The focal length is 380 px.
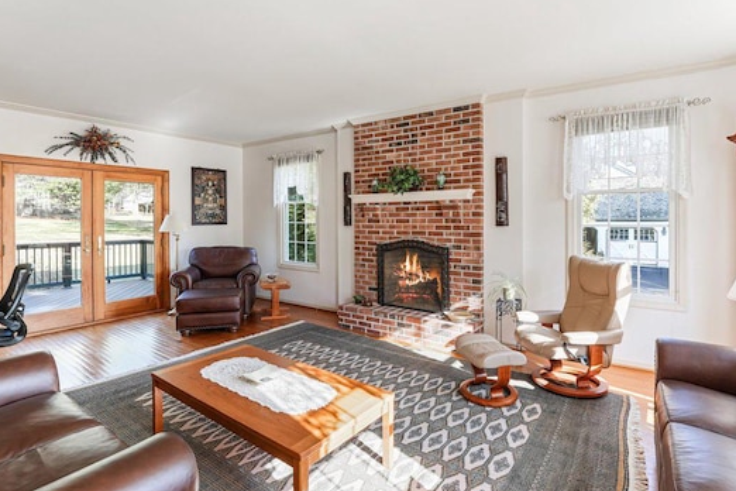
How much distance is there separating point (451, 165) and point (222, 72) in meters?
2.43

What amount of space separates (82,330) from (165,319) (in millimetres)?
855

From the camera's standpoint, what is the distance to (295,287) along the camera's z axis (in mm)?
5847

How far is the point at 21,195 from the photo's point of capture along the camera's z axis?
4.30 metres

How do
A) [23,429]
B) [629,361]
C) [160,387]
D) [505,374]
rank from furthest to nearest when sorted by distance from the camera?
[629,361]
[505,374]
[160,387]
[23,429]

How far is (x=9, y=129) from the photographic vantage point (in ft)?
13.6

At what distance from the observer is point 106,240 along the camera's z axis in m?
4.94

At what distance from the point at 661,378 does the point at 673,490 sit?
985 mm

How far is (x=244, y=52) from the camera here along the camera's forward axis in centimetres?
285

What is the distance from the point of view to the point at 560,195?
360 cm

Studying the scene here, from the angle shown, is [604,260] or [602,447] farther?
[604,260]

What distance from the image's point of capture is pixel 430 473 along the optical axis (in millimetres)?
1975

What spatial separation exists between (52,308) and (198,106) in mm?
2918

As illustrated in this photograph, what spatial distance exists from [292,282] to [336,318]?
116cm

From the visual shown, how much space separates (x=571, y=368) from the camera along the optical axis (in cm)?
323

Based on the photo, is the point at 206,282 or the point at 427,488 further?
the point at 206,282

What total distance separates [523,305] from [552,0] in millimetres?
2658

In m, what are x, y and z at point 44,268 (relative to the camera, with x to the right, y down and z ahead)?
(-3.73, 0.26, 4.51)

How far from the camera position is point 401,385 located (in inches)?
117

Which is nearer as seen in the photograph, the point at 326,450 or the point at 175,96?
the point at 326,450

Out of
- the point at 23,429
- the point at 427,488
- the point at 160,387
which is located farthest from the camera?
the point at 160,387

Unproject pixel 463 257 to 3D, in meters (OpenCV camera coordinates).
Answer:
(1.03, 0.12, 4.10)

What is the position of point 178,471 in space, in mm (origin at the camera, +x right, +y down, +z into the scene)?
(-559, 666, 1178)
